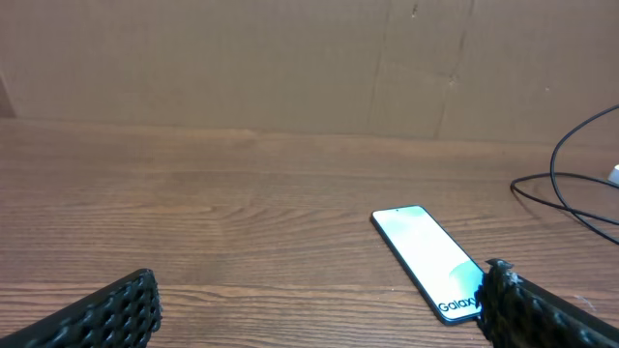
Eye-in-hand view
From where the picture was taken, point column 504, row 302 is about 79 millimetres away.
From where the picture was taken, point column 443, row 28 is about 547 millimetres away.
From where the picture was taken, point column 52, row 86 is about 560 millimetres away.
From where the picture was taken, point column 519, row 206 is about 446 millimetres away.
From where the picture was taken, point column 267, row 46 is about 547 millimetres away.
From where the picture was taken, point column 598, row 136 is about 665 millimetres away.
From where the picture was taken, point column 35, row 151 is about 486 millimetres away.
